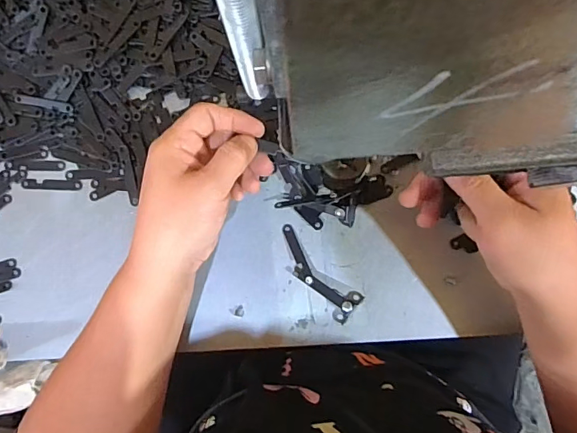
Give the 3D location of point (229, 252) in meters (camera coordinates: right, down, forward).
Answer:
(-0.049, 0.030, 0.373)

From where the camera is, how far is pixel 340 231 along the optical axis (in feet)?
1.22

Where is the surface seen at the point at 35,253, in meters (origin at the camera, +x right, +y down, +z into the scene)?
(-0.216, 0.032, 0.381)

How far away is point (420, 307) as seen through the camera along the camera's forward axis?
0.37 m

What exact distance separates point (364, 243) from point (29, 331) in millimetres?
291

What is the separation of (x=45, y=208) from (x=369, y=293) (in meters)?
0.28

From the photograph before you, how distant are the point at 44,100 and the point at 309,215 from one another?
0.24 m

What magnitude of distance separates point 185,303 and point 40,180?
0.590 feet

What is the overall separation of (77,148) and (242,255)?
168mm

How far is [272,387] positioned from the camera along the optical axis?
1.260ft

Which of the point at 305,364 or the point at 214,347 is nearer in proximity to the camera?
the point at 214,347

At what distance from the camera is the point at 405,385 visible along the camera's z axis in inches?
18.26

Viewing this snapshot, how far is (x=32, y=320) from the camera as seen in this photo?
0.38 m

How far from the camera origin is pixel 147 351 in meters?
0.30

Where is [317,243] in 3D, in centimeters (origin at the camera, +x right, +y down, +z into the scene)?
(2.4, 2.2, 37.1)

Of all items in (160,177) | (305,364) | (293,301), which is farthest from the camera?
(305,364)

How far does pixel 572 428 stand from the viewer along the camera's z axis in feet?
1.02

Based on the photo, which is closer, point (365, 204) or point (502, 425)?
point (365, 204)

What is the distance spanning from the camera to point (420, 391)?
0.46 m

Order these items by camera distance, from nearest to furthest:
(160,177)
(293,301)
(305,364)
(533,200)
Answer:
(533,200)
(160,177)
(293,301)
(305,364)

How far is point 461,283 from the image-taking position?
0.36 metres

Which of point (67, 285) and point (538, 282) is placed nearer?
point (538, 282)
